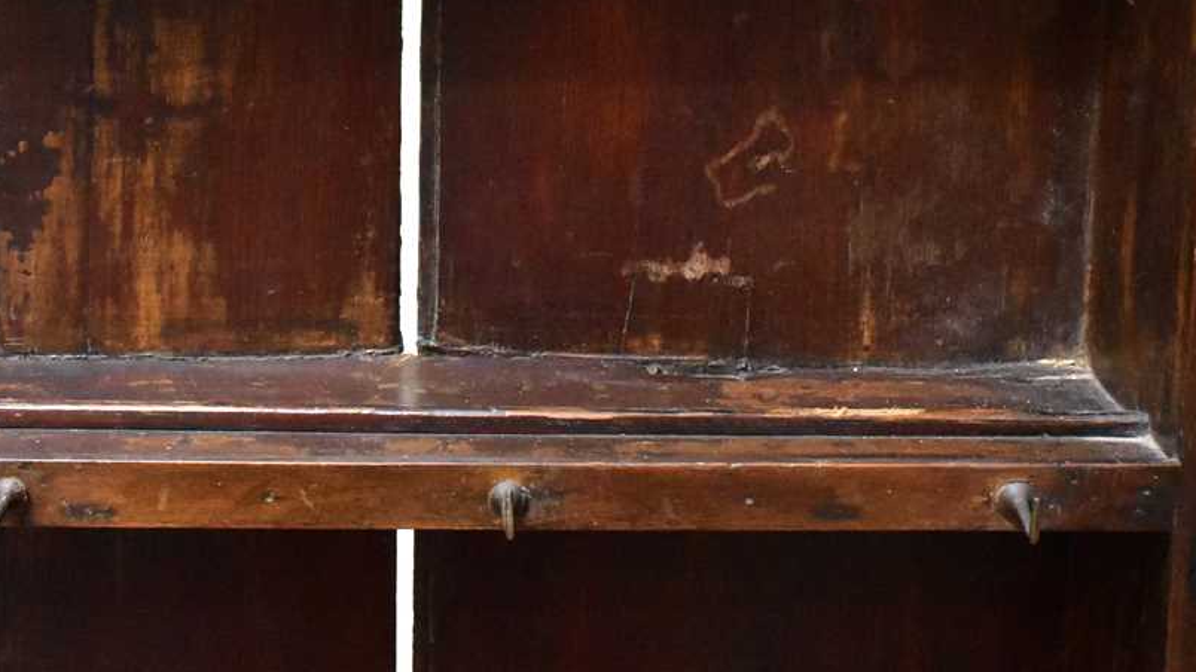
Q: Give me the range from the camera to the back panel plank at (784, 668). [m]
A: 1.114 m
